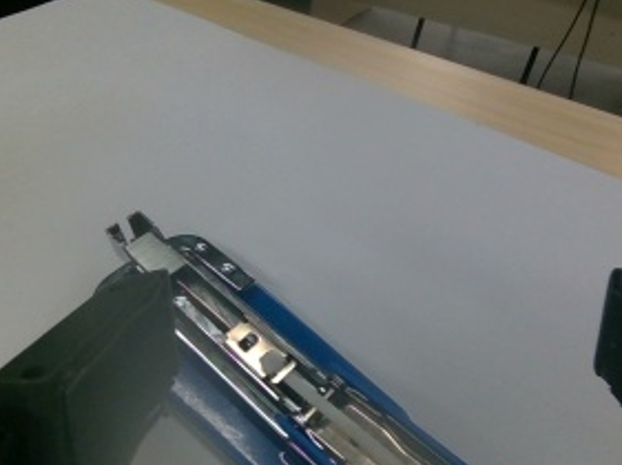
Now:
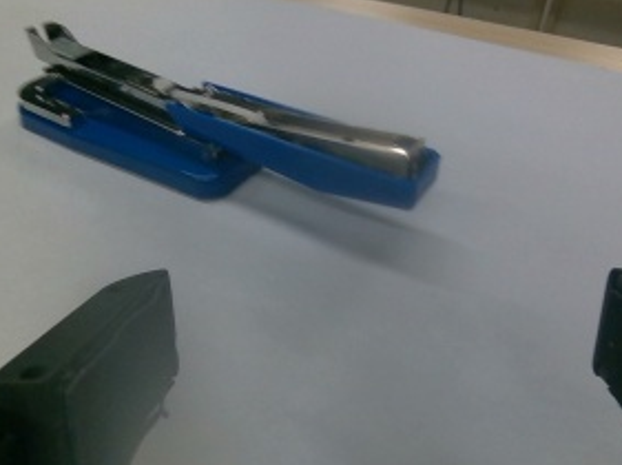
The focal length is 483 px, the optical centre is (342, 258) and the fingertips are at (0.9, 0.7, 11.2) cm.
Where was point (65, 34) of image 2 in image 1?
[152, 228]
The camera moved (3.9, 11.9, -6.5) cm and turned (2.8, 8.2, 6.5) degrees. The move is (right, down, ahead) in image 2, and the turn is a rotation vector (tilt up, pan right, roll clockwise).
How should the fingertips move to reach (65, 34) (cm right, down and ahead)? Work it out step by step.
Same point in image 1: (152, 228)
Lens distortion: small
Corrected for the turn = (152, 228) rotated by (-2.8, -8.2, -6.5) degrees = (66, 278)
Disparity in y = 278 - 34 = 244 px
Pixels from centre = 278 - 258 = 20 px
Depth = (focal length * move down - pixels from centre * move ahead) / disparity = (483 * 11.9 - 20 * (-6.5)) / 244 = (5747.7 - (-130)) / 244 = 5877.7 / 244 = 24.1 cm
Right of the camera ~ -14.0 cm
Down from the camera ~ -11.3 cm
From the fingertips = (right, down, depth) - fingertips = (-14.0, -11.3, 24.1) - (0.9, 0.7, 11.2) = (-14.9, -12.0, 12.9) cm
Would closing now pinch that exact spot? no
